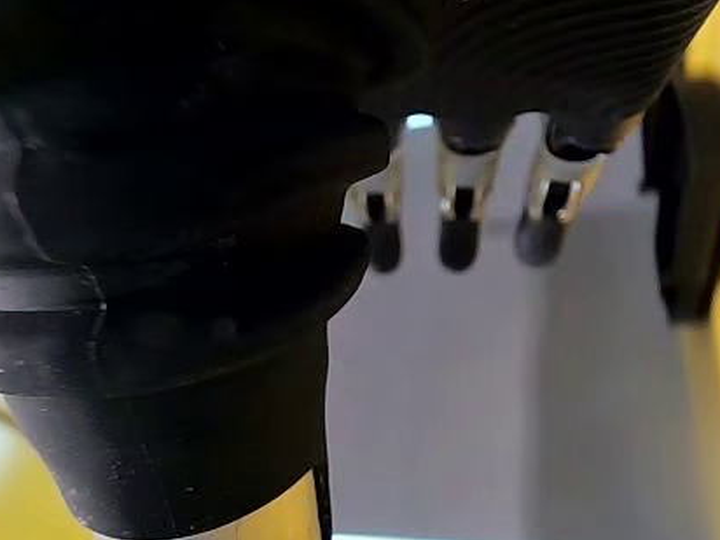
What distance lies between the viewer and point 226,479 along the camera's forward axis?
2.78 inches

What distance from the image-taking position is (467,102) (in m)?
0.087

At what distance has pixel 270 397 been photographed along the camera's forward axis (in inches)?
2.71

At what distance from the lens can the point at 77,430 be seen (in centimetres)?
6.4

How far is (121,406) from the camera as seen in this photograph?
62mm

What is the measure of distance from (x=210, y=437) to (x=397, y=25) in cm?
5.4

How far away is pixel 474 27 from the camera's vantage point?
72 mm

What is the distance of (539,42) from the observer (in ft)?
0.247

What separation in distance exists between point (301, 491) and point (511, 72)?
0.071 m

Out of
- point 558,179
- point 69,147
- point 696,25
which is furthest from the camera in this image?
point 558,179

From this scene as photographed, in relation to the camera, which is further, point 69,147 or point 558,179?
point 558,179

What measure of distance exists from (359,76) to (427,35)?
0.44 inches

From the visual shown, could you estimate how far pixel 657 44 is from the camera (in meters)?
0.076

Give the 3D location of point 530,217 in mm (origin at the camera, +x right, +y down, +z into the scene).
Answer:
(49, -15, 152)

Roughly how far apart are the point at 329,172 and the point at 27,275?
0.111ft

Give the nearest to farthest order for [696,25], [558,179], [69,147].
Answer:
[69,147]
[696,25]
[558,179]

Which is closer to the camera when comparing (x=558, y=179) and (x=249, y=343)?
(x=249, y=343)

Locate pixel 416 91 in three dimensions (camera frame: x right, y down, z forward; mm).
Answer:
(9, -27, 84)

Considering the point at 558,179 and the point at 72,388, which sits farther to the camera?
the point at 558,179

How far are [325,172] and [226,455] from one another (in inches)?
1.53

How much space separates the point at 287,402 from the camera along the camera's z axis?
0.072 metres

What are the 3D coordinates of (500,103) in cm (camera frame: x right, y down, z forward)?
(2.3, -2.6, 8.7)
